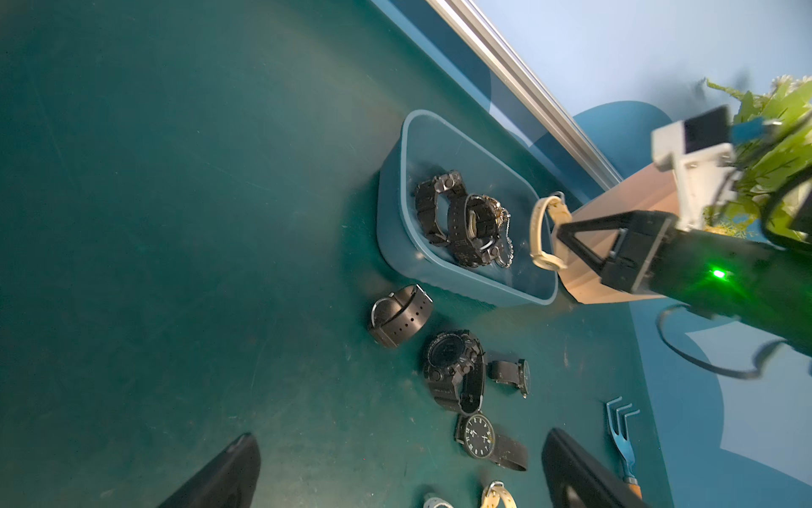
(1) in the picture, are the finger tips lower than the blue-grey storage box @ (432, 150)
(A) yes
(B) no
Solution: A
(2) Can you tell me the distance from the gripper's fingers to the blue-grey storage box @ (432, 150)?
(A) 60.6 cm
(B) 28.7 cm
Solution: B
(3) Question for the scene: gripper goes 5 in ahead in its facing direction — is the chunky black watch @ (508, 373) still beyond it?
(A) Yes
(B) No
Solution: A
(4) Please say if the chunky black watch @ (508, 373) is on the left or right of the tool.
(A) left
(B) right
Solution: B
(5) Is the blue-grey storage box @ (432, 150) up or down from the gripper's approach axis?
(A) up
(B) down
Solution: A
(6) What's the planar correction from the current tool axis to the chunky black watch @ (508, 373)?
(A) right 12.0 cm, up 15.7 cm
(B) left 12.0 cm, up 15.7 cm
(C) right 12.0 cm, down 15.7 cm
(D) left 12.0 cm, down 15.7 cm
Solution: C
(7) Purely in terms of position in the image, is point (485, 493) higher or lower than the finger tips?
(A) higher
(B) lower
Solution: B
